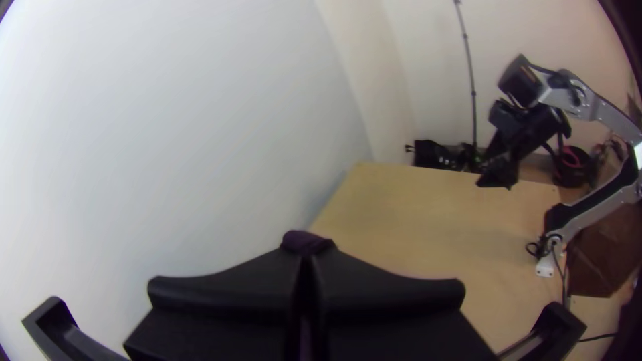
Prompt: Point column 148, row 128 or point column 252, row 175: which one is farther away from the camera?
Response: Point column 252, row 175.

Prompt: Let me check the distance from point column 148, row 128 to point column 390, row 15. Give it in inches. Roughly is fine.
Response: Around 66 inches.

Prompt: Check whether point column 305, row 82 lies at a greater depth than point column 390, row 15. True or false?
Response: False.

